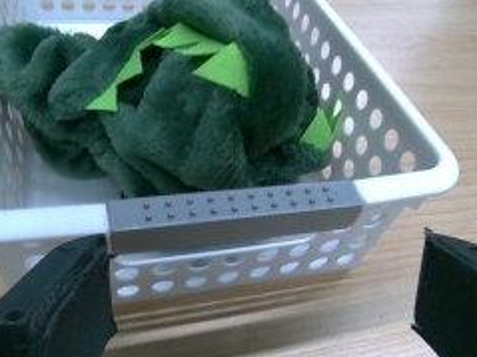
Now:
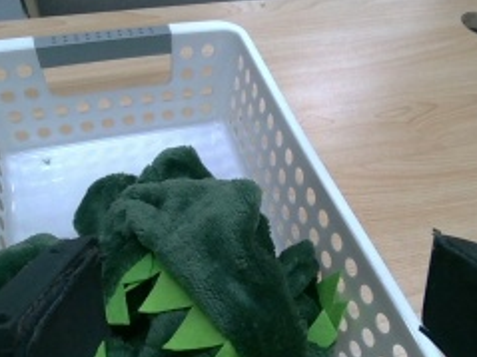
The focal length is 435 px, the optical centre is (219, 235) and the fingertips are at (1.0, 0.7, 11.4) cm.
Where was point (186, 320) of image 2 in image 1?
[196, 45]
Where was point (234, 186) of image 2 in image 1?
out of view
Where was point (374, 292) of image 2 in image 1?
[370, 93]
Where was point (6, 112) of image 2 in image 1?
out of view
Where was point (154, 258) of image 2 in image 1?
[170, 28]
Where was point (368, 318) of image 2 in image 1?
[362, 119]
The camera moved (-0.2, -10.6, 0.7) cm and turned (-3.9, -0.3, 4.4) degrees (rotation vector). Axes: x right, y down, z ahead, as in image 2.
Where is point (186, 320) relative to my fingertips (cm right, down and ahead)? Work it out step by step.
Match in image 1: (196, 45)
Lens distortion: small
With the camera's turn undone = (196, 45) rotated by (3.9, 0.3, -4.4) degrees = (181, 11)
Parallax in y = 11 - 320 = -309 px
Pixels from centre = 11 - 235 = -224 px
Depth = (focal length · move down - pixels from centre · move ahead) / parallax = (435 · (-10.6) - (-224) · 0.7) / (-309) = (-4611 - (-156.8)) / (-309) = -4454.2 / (-309) = 14.4 cm
Right of the camera = (x - centre x) · depth / focal length = (186 - 219) · 14.4 / 435 = -1.1 cm
Down from the camera = (y - centre y) · depth / focal length = (320 - 235) · 14.4 / 435 = 2.8 cm
From the fingertips = (right, down, depth) - fingertips = (-1.1, 2.8, 14.4) - (1.0, 0.7, 11.4) = (-2.1, 2.1, 3.0) cm
Would the fingertips close on that exact spot? no
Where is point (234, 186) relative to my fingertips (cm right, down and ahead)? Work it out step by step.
Match in image 1: out of view, so can't triangulate
Depth ≈ 16.7 cm
Right of the camera = (x - centre x) · depth / focal length = (234 - 219) · 16.7 / 435 = 0.6 cm
Down from the camera = (y - centre y) · depth / focal length = (186 - 235) · 16.7 / 435 = -1.9 cm
From the fingertips = (right, down, depth) - fingertips = (0.6, -1.9, 16.7) - (1.0, 0.7, 11.4) = (-0.4, -2.6, 5.3) cm
Would the fingertips close on that exact spot? no
